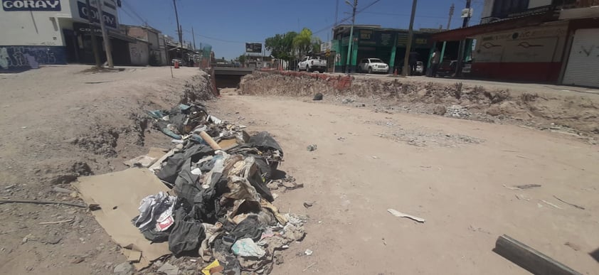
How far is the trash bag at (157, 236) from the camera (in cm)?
280.6
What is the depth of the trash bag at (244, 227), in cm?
306.4
